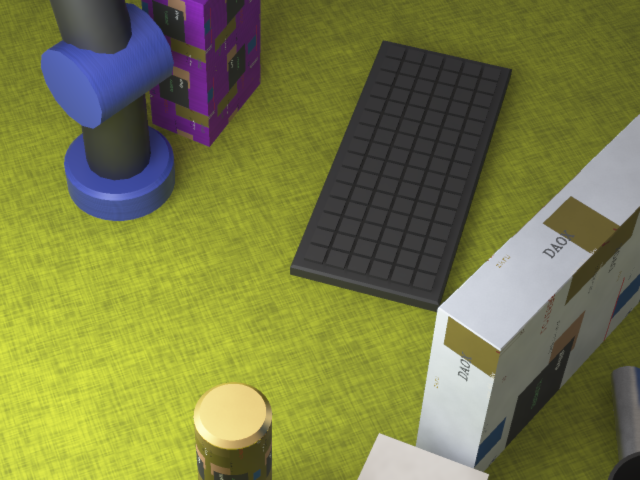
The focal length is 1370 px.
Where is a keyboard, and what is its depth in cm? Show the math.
Location: (404, 177)
Edge pixels: (337, 152), (473, 194)
Apparent size = sqrt((473 - 337)^2 + (194 - 152)^2) = 142 px
Actual size: about 12.9 cm
Distance from the camera = focal length * actual size / apparent size = 1370 * 12.9 / 142 = 124.5 cm
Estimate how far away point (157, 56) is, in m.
1.105
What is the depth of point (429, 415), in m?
1.016
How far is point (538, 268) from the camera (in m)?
0.946
